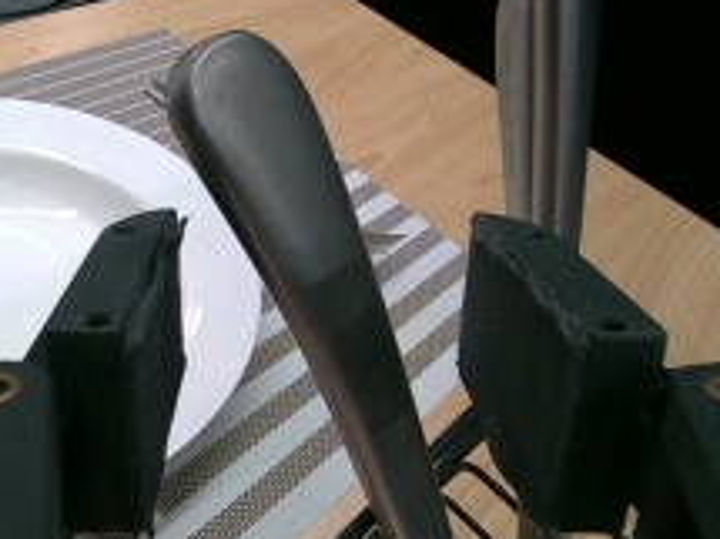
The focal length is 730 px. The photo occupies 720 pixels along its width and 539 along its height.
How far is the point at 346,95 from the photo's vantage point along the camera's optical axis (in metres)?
0.486

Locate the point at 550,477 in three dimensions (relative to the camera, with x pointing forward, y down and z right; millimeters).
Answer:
(85, 24, 21)

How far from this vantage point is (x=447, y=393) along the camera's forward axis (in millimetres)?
331

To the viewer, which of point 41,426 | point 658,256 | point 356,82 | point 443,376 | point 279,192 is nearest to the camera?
point 41,426

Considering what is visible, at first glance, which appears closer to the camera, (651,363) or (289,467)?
(651,363)

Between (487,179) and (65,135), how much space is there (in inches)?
10.02

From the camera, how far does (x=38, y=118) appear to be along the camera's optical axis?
0.328 m

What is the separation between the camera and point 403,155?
0.455 m

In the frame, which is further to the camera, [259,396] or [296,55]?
[296,55]

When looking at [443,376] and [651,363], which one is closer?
[651,363]

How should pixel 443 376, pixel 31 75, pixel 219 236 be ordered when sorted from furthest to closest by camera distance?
pixel 31 75 → pixel 443 376 → pixel 219 236

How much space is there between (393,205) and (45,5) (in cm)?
156.1

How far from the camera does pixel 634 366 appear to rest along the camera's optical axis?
80mm

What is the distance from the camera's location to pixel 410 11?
56.07 inches

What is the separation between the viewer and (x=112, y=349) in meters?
0.073

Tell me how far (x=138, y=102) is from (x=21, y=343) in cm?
19.1

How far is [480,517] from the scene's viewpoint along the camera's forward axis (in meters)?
0.294

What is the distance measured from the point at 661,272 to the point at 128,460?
0.420m

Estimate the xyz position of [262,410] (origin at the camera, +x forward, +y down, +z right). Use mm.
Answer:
(294, 57, -40)

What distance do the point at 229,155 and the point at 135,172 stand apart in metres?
0.259

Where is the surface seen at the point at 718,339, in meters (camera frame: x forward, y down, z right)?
(0.418, 0.038, 0.193)

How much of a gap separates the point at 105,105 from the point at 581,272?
369 mm

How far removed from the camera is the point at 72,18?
18.04 inches
